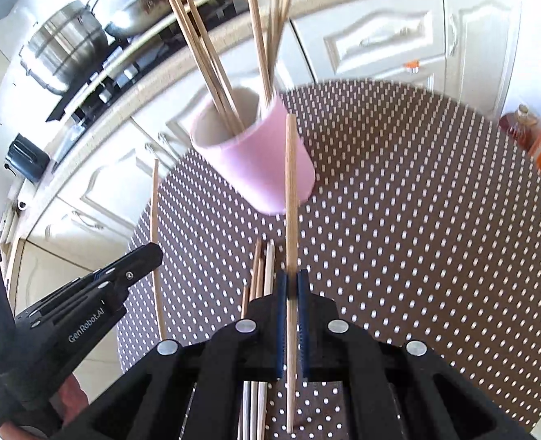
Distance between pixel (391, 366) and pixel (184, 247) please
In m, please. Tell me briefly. The estimated distance from pixel (184, 247) to pixel (391, 366) is 0.288 meters.
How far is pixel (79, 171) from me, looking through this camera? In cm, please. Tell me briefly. The z-distance from the camera to pixel (79, 171) is 54.8 centimeters.
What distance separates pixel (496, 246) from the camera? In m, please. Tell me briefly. Pixel (496, 246) is at a depth of 0.160 meters.
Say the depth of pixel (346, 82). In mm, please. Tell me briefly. Looking through the camera, pixel (346, 82) is about 315 millimeters away.
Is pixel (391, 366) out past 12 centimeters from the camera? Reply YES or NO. NO
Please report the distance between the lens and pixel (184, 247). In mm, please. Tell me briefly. In camera coordinates, pixel (184, 247) has a depth of 309 millimeters.
